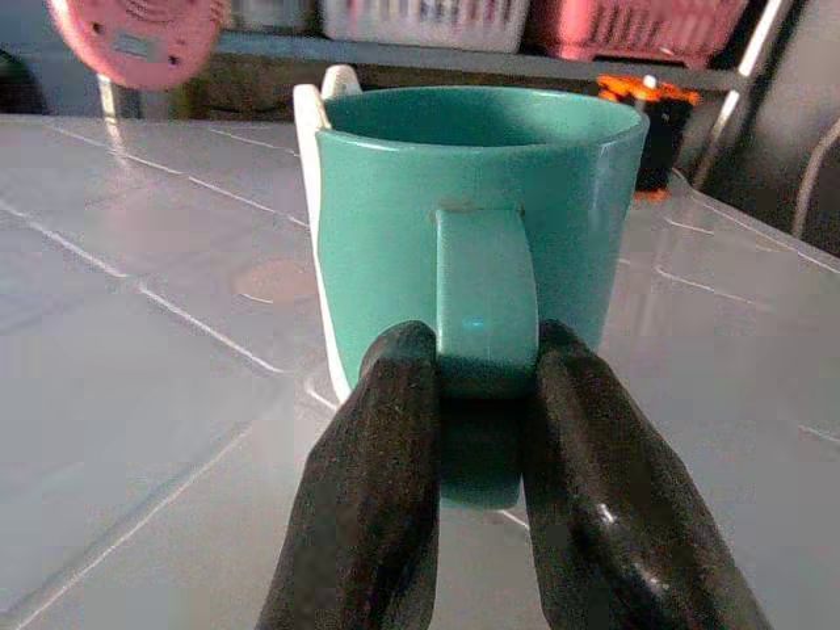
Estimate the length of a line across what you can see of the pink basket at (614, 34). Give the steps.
Real size ≈ 24.9 cm
Edges: (530, 34), (730, 34)
Size in the image = 730 − 530 = 200 px
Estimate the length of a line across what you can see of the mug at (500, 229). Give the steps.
Real size ≈ 7.2 cm
Edges: (312, 233), (622, 228)
Size in the image = √((622 − 312)² + (233 − 228)²) = 310 px
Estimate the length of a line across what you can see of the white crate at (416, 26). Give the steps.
Real size ≈ 21.4 cm
Edges: (324, 26), (523, 26)
Size in the image = 523 − 324 = 199 px
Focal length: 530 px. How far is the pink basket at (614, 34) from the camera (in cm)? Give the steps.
Distance = focal length × real size ÷ size in the image = 530 × 24.9 ÷ 200 = 66.0 cm
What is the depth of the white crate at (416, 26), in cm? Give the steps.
Distance = focal length × real size ÷ size in the image = 530 × 21.4 ÷ 199 = 57.0 cm
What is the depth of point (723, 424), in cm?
19.8
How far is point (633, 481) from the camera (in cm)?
6.0
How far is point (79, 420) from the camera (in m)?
0.169
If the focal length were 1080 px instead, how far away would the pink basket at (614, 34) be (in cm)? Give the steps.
Distance = focal length × real size ÷ size in the image = 1080 × 24.9 ÷ 200 = 134.5 cm
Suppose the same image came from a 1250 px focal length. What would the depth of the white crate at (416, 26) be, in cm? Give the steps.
Distance = focal length × real size ÷ size in the image = 1250 × 21.4 ÷ 199 = 134.4 cm
